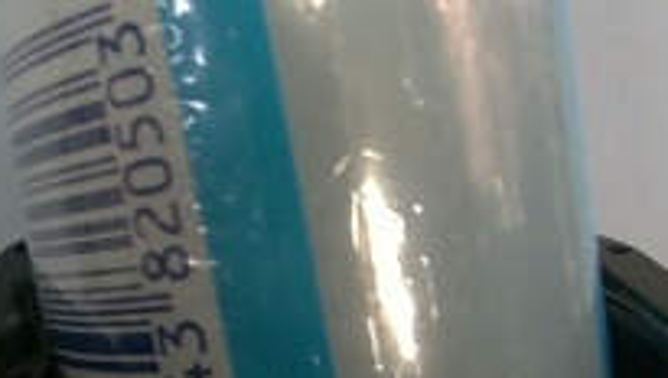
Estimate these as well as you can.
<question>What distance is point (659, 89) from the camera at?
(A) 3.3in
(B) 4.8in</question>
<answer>(B) 4.8in</answer>
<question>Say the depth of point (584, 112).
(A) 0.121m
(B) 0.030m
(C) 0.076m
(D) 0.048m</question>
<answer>(A) 0.121m</answer>
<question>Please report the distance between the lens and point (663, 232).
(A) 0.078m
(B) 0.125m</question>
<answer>(B) 0.125m</answer>
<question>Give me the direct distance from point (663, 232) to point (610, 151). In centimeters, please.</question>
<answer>1.7cm.</answer>
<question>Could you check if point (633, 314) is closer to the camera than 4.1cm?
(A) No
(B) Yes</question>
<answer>(A) No</answer>
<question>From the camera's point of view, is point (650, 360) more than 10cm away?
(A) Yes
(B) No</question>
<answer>(B) No</answer>
